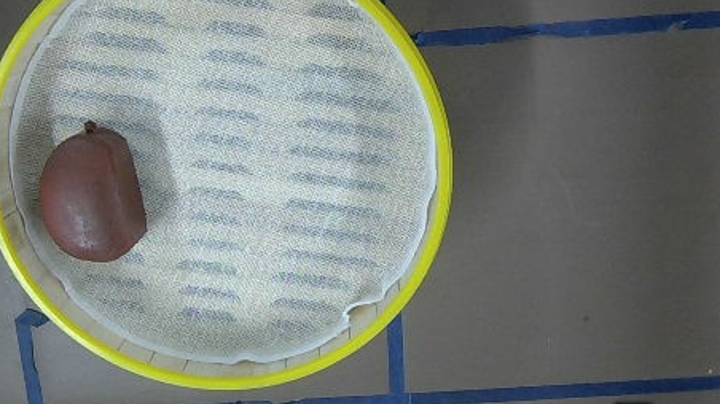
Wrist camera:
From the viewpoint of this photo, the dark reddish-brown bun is 13.7 in away.
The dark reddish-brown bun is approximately 1.8 in in width.
